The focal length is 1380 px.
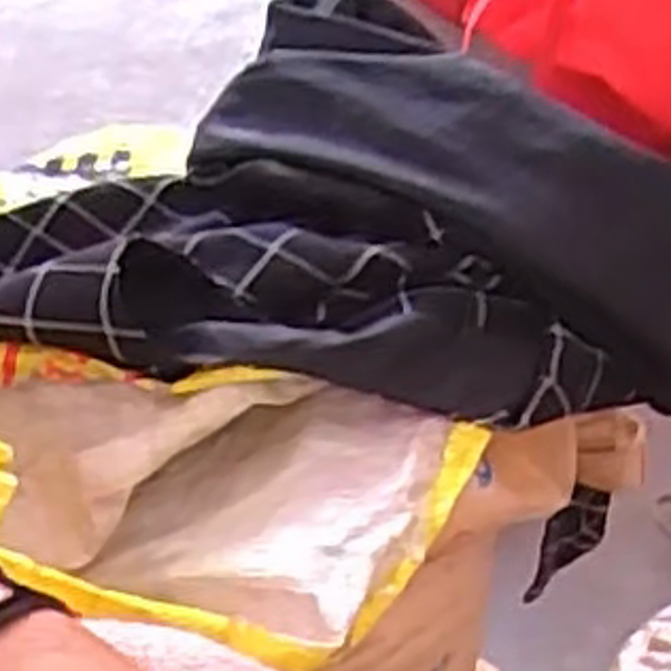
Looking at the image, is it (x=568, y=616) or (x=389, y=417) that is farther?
(x=568, y=616)

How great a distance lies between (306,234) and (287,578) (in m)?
0.169

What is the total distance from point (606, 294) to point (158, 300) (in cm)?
19.6

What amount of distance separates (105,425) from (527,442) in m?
0.185

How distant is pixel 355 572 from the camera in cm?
48.9

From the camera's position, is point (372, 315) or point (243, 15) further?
point (243, 15)

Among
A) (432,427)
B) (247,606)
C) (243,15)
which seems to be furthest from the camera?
(243,15)

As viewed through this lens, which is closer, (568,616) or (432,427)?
(432,427)

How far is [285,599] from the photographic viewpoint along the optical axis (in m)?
0.484

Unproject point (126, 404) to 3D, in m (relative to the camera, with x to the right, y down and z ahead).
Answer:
(-0.083, 0.028, 0.546)

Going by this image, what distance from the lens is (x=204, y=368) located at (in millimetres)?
533

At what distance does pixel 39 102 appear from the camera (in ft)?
4.766

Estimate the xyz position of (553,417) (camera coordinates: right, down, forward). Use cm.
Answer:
(9.3, 3.5, 58.7)

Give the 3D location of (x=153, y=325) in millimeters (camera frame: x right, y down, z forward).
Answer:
(-68, -3, 519)

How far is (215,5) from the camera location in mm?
1562

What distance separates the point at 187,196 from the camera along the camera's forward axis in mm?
664

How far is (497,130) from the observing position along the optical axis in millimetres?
623

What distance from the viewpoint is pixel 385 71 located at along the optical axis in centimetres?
63.3

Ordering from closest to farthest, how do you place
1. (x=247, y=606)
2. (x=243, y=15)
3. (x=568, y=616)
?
1. (x=247, y=606)
2. (x=568, y=616)
3. (x=243, y=15)

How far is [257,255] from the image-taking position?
591 mm

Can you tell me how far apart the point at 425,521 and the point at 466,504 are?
0.053 m

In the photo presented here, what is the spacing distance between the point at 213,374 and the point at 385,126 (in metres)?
0.154

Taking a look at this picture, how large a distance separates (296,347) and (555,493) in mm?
148
